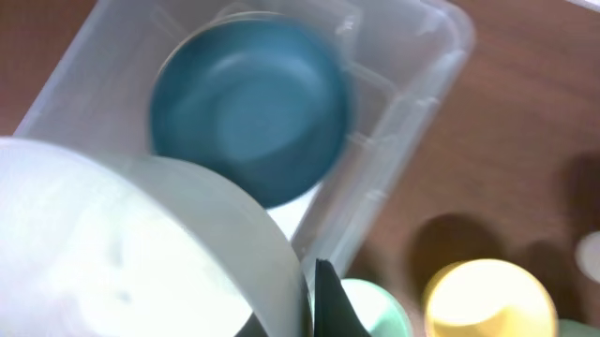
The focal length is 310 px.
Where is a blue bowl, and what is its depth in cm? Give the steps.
Location: (250, 108)
Opposite edges: (169, 60), (342, 146)
Apparent size = sqrt((342 - 169)**2 + (146 - 60)**2) = 193 px
True size ~ 20.6 cm
Distance from the camera = focal length * true size / apparent size = 310 * 20.6 / 193 = 33.1 cm
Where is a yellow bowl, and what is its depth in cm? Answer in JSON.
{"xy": [488, 300], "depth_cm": 33.9}
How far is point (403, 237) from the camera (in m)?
0.35
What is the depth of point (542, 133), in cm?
35.8
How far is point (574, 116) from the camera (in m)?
0.36
